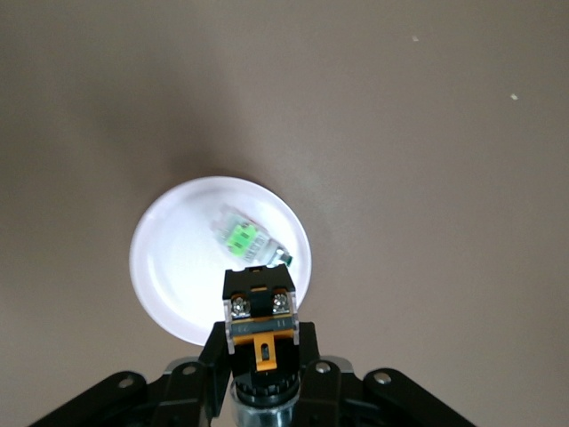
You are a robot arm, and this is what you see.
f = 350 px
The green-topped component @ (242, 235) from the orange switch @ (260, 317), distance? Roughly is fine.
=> Approximately 0.21 m.
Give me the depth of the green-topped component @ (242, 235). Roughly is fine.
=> Approximately 0.34 m.
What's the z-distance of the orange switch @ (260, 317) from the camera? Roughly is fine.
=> Approximately 0.13 m.
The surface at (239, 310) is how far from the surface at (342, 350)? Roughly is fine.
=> Approximately 0.31 m.
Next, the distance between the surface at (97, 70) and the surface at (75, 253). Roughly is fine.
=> Approximately 0.19 m.
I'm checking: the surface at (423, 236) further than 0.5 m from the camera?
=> No.
